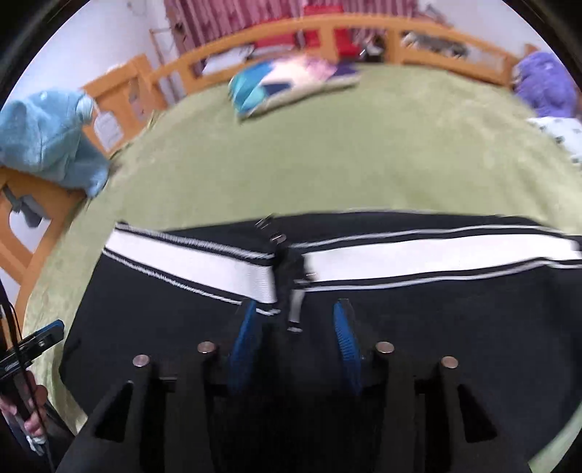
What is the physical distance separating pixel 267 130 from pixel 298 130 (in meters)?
0.069

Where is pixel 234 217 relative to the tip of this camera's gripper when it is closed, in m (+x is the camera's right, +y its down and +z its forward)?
(-0.077, -0.074, 0.141)

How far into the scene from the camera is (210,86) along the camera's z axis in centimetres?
79.1

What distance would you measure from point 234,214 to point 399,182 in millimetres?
212

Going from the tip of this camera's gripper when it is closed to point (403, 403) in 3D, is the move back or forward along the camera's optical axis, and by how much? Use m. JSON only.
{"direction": "back", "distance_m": 0.080}

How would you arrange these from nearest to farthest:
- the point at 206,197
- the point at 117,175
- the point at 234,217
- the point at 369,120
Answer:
the point at 234,217 → the point at 206,197 → the point at 369,120 → the point at 117,175

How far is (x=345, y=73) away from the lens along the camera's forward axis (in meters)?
0.451

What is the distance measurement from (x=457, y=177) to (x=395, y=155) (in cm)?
9.8

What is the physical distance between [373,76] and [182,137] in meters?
0.635

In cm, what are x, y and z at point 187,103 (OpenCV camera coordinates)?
(-48.7, -65.2, 77.7)

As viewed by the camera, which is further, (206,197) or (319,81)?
(319,81)

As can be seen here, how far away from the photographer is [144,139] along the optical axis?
67.6cm

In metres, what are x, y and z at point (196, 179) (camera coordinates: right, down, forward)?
(-0.173, -0.117, 0.352)

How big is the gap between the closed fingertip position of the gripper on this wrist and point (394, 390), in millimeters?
80

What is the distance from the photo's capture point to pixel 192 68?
71.2 centimetres

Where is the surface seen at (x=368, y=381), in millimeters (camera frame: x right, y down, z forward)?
(25, 46, 64)

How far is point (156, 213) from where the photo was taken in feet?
1.059

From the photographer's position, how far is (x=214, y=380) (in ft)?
0.208

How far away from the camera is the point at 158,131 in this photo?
0.671m

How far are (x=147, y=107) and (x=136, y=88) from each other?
0.130 meters

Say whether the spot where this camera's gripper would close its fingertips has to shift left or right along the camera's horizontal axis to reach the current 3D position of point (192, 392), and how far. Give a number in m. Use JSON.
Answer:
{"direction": "left", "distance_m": 0.033}

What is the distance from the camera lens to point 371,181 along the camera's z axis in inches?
10.32

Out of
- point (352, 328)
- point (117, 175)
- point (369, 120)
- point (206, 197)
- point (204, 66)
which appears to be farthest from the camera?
point (204, 66)

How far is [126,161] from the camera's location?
58.5 cm

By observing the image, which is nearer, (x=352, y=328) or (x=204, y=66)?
(x=352, y=328)

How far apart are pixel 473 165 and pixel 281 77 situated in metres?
0.456
